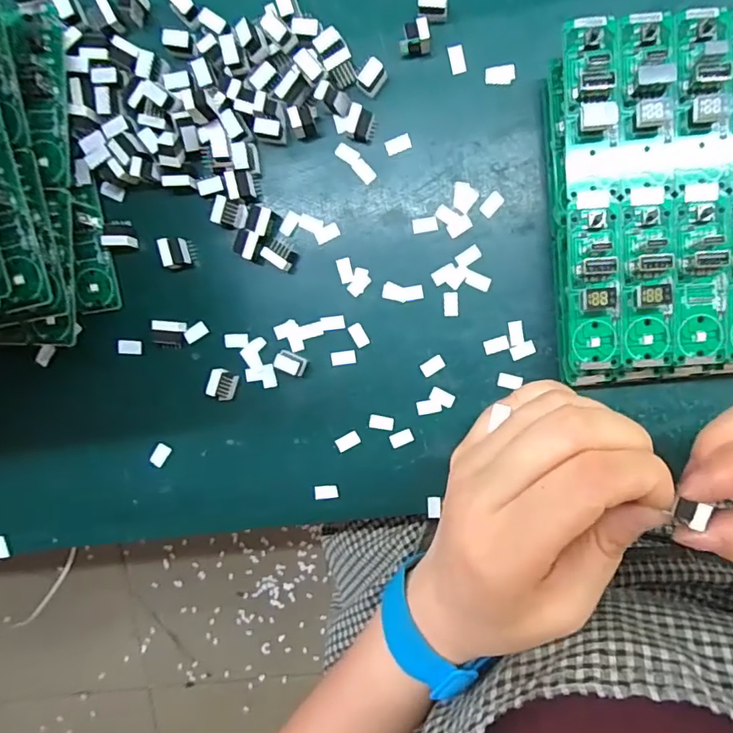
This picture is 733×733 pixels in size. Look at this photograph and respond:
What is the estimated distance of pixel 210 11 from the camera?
0.838ft

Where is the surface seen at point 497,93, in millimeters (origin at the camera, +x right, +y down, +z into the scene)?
(62, -124, 242)

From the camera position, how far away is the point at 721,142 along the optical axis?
0.199m

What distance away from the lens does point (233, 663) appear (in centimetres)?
107.4

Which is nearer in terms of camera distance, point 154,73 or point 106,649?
point 154,73

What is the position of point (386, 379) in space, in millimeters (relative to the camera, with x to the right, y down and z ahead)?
(12, 7, 259)

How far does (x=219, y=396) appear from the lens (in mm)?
270

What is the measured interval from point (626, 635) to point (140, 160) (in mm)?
290

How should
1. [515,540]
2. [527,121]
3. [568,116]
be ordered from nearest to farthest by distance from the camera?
[515,540] → [568,116] → [527,121]

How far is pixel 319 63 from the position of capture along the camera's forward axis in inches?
9.62

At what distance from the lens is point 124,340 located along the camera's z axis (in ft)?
0.925

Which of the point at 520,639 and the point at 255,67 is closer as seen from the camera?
the point at 520,639

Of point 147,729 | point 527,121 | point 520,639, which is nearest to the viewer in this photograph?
point 520,639

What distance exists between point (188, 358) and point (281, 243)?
7.4 centimetres

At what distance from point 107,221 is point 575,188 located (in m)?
0.219

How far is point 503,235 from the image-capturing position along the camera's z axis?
245 millimetres

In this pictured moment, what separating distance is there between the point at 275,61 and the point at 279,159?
0.040 metres

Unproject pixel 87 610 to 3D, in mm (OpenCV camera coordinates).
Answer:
(-548, 498, 1114)

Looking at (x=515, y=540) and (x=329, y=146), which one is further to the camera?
(x=329, y=146)

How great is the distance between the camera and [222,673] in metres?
1.084

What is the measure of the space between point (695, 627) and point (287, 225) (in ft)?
0.811

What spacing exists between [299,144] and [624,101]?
0.474ft

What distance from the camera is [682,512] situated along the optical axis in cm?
14.8
